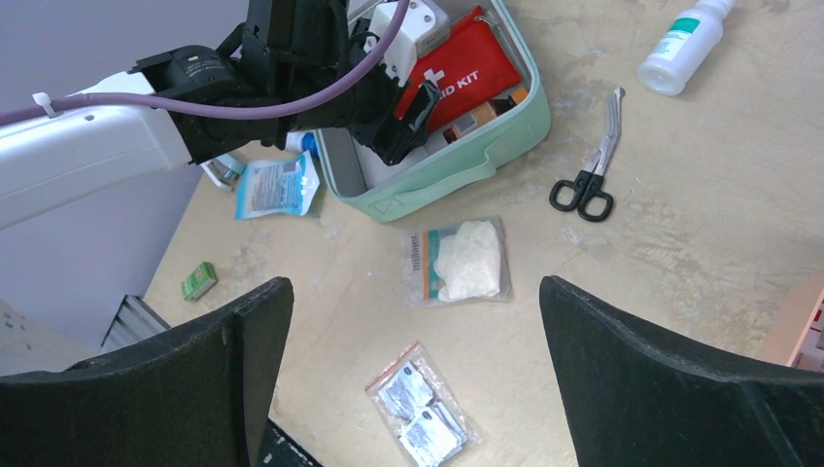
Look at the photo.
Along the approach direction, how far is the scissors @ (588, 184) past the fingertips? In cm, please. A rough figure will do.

23 cm

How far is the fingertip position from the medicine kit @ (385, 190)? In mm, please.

308 mm

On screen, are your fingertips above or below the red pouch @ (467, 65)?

Below

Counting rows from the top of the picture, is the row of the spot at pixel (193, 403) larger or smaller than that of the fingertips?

Larger

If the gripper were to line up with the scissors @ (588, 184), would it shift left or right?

Right

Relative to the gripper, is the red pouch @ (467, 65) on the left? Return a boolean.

False

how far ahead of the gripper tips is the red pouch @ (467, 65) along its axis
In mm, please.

393 mm

